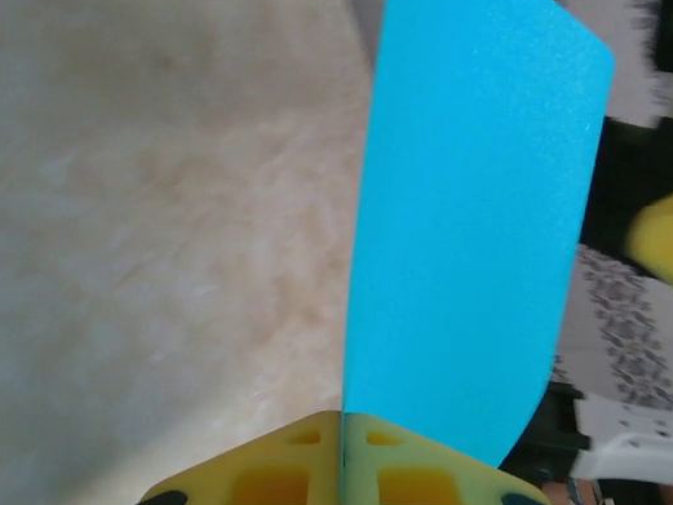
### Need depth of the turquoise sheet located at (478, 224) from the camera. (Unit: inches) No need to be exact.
6 inches

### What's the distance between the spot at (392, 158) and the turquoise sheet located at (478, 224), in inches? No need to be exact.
2 inches

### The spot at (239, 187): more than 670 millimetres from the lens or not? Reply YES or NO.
NO

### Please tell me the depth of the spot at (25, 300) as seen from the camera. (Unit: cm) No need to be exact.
22 centimetres

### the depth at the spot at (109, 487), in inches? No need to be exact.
9 inches

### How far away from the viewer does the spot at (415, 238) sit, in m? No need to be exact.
0.12 metres

